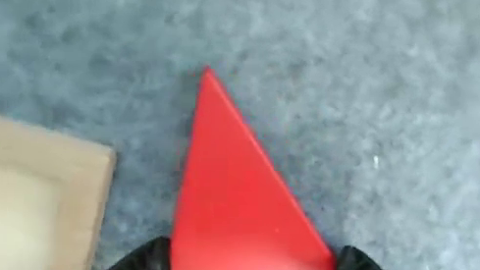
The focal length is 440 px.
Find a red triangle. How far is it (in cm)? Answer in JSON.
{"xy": [253, 264], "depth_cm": 11.6}
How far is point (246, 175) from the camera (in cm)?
11.0
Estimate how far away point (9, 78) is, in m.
0.114
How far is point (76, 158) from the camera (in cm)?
11.0
